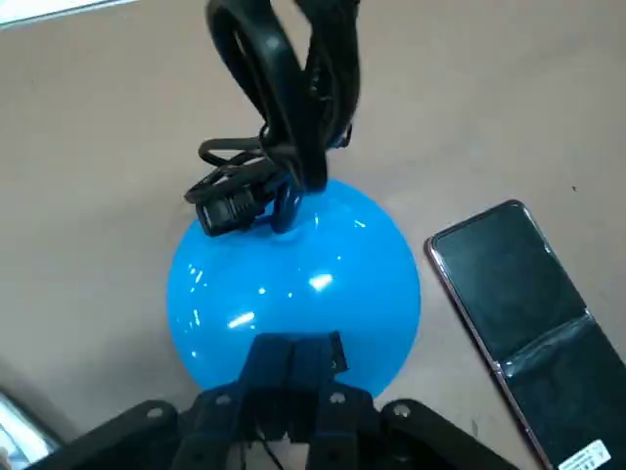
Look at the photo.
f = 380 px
### Estimate the distance between the camera and the lamp at column 294, row 284. Give it in centimeters. Roughly is fine.
Measured from the camera, the lamp at column 294, row 284 is 21 cm away.

### The spot at pixel column 289, row 216 is how far from the camera (centimeters)? Roughly is fine.
The distance between the camera and the spot at pixel column 289, row 216 comes out to 18 cm.

### What's the distance from my viewpoint to the spot at pixel column 142, row 352 (centimeters)? Roughly is fine.
Looking through the camera, the spot at pixel column 142, row 352 is about 20 cm away.

### Compute the norm of the vector from the spot at pixel column 288, row 379 to the lamp at column 294, row 284. Give it in centimeters. Roughly is fine.
The spot at pixel column 288, row 379 and the lamp at column 294, row 284 are 10 cm apart.

### does the spot at pixel column 329, row 405 sit further than 16 cm away from the lens
True or false?
false

### Camera distance of the spot at pixel column 401, row 305 (centimeters)? Roughly is fine.
The distance from the camera to the spot at pixel column 401, row 305 is 21 cm.

### More than 5 cm between the camera and the spot at pixel column 288, row 379? True or false?
true

### Is the spot at pixel column 242, row 223 at less than 10 cm from the camera? True or false?
false

